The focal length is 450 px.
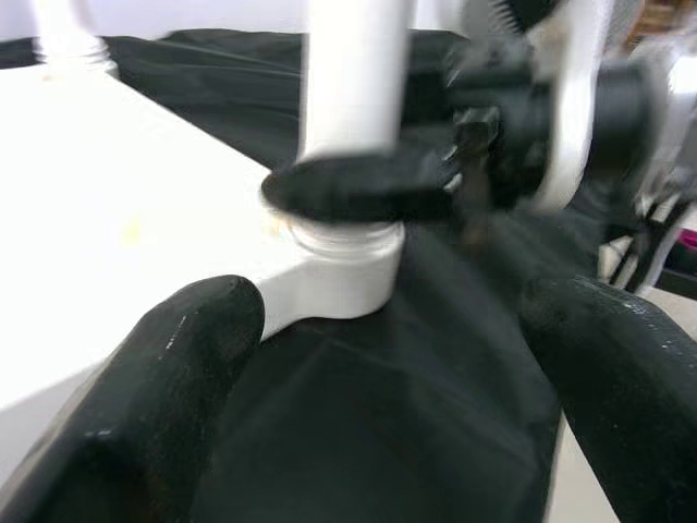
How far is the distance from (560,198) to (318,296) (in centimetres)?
10.6

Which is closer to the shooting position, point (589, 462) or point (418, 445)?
point (589, 462)

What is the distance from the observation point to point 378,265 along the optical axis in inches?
7.61

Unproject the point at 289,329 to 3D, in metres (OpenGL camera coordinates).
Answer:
(-0.029, -0.031, -0.202)

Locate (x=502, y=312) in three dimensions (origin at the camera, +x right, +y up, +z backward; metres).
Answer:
(0.073, -0.025, -0.217)

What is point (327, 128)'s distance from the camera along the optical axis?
0.535 ft

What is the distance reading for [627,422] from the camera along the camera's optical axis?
66mm

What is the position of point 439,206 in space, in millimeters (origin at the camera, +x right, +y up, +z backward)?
(29, 19, -151)

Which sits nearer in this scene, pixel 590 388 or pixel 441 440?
pixel 590 388

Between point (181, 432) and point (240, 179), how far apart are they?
190 millimetres

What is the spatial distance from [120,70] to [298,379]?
0.374m

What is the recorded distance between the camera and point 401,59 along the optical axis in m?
0.152

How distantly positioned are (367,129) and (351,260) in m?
0.055

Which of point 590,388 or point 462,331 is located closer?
point 590,388

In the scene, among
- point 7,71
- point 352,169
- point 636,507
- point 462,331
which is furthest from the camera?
point 7,71

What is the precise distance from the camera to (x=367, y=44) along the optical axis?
14.8 centimetres

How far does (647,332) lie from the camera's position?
0.221 ft

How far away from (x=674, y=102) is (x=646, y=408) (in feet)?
0.392

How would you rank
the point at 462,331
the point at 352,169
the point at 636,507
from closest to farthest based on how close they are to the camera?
the point at 636,507 → the point at 352,169 → the point at 462,331

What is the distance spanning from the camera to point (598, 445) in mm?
73

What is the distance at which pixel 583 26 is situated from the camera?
13.0cm

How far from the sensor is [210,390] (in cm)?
7.1

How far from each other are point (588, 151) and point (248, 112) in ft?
0.980
